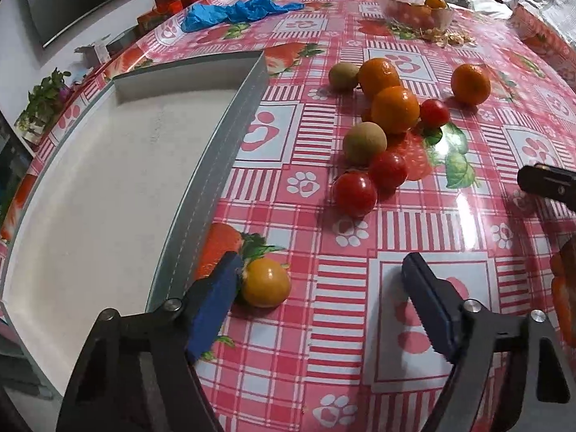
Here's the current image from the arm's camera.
Carrying the red cherry tomato located at (353, 190) to the tray located at (202, 111) means a horizontal move to the left in the frame.
The tray located at (202, 111) is the target; the vertical direction the red cherry tomato located at (353, 190) needs to travel in the image is up.
Horizontally in the image, the tray located at (202, 111) is, relative to the kiwi located at (364, 140), to the left.
Distance to the camera of the tray located at (202, 111), compared with the red cherry tomato located at (353, 190): farther.
